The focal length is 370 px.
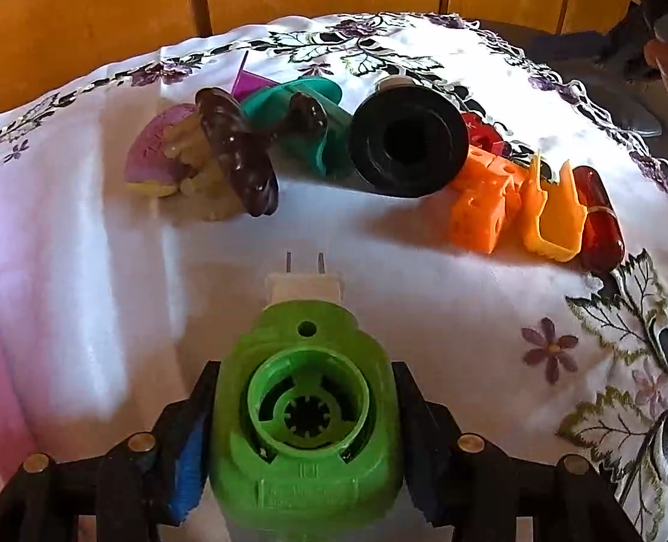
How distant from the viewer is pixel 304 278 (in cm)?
12.2

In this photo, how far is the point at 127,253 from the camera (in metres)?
0.150

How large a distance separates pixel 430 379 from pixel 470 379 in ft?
0.051

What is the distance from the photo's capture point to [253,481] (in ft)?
0.234

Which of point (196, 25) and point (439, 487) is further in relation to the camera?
point (196, 25)

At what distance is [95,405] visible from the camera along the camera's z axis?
0.106 meters

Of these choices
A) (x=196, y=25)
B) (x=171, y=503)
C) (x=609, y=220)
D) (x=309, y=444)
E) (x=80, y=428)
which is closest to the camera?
(x=171, y=503)

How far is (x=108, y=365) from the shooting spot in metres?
0.117

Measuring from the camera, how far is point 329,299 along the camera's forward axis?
0.118 m

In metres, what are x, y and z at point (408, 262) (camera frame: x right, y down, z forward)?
(0.032, -0.003, 0.156)

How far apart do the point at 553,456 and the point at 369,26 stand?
419mm

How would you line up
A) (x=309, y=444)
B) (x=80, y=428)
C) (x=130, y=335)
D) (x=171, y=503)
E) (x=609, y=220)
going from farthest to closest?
(x=609, y=220)
(x=130, y=335)
(x=80, y=428)
(x=309, y=444)
(x=171, y=503)

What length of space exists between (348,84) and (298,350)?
0.240 metres

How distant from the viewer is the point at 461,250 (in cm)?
16.1

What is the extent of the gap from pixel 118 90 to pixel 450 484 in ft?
1.153

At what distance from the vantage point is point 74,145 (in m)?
0.206

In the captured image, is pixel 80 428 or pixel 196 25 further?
pixel 196 25

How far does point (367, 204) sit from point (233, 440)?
0.129 meters

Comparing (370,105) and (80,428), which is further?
(370,105)

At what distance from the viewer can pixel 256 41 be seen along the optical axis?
313 millimetres

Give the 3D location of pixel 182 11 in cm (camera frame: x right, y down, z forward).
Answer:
(-17.6, -31.9, 34.4)

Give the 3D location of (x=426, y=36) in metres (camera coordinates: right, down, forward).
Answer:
(0.107, -0.259, 0.344)

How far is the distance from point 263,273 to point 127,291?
0.193 feet
